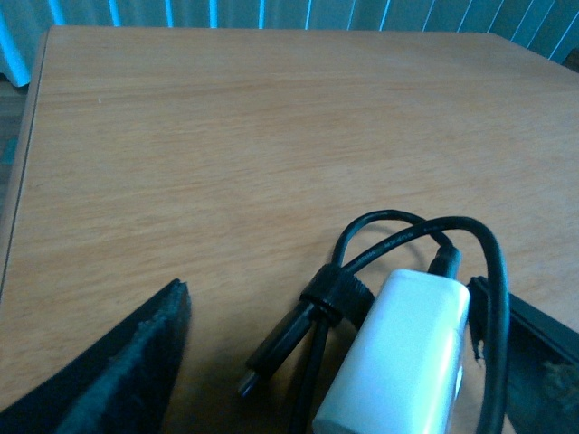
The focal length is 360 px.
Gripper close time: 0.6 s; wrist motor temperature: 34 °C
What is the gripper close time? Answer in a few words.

0.6 s

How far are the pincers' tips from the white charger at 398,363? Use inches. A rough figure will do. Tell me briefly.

roughly 1 inch

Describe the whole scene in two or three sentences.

A wooden surface fills most of the view, with bright blue vertical stripes behind its far edge. Near the bottom, a white block-like object sits with a looped black cable that has a plug on its end. Dark, blurry shapes that are probably the gripper's fingers show at the lower corners.

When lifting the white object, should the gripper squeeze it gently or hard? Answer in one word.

Gently

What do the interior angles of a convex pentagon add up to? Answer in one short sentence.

They add up to 540 degrees.

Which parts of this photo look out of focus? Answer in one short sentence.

The dark shapes at the lower left and lower right edges look blurry.

